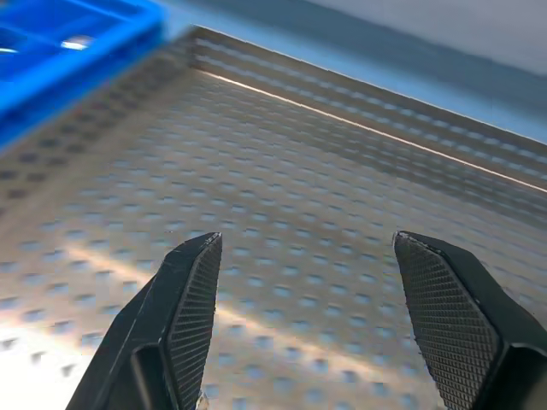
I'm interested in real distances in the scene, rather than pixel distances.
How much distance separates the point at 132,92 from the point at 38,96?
0.073m

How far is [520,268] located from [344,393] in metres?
0.194

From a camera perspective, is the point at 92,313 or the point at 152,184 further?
the point at 152,184

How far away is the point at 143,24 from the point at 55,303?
0.239m

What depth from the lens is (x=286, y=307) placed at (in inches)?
8.16

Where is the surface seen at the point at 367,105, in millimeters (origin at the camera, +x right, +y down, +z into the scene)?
(102, -99, 341)

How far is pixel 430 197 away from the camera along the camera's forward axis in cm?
30.5

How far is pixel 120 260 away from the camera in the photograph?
0.686 ft

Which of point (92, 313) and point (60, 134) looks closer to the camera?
point (92, 313)

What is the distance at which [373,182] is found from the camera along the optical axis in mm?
305

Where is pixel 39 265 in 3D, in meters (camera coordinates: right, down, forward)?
(-0.134, 0.036, 0.197)

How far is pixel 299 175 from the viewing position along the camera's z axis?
29.3cm

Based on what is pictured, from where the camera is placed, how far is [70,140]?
24.9 cm

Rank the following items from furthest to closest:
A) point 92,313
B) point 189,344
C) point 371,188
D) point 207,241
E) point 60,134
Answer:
point 371,188
point 60,134
point 92,313
point 207,241
point 189,344

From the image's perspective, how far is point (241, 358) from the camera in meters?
0.181

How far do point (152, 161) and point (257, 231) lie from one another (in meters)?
0.103

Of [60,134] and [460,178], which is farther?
[460,178]

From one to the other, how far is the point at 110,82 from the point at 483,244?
1.110 feet

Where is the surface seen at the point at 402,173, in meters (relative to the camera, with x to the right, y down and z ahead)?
(0.129, -0.028, 0.320)

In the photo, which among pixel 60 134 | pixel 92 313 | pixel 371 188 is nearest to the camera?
pixel 92 313

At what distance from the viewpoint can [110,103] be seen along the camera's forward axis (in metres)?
0.278

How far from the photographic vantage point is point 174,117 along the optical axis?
0.306m

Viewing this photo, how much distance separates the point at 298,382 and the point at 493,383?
0.135m
